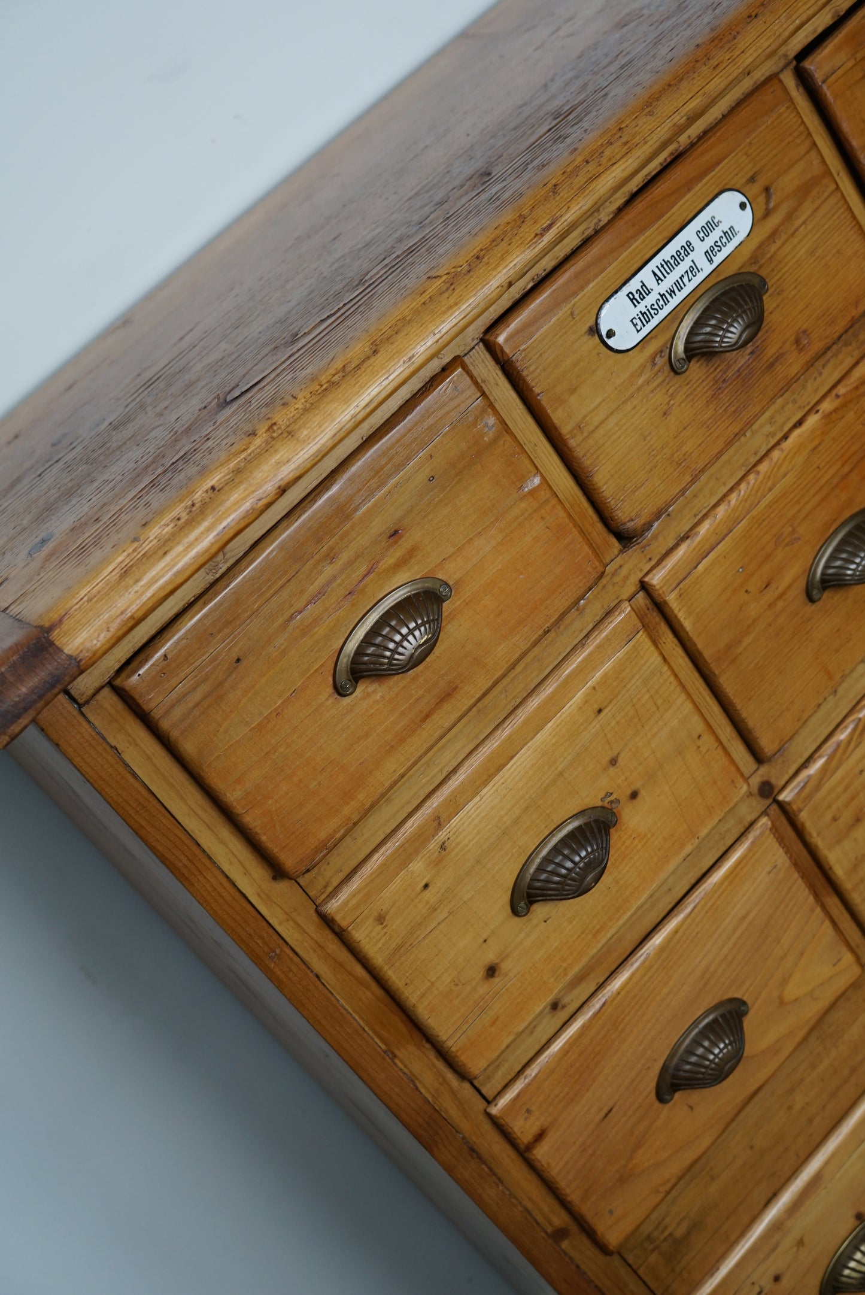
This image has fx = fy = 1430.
1. Next, the distance between the wooden drawer @ 318,600 and the white enamel label plate @ 675,271.
[a] 23.0 cm
[b] 33.6 cm
[c] 72.1 cm
[d] 49.2 cm
[a]
2. What would a ruler say the white enamel label plate is, lengthwise?
[a] 16.4 cm
[b] 9.3 cm
[b]
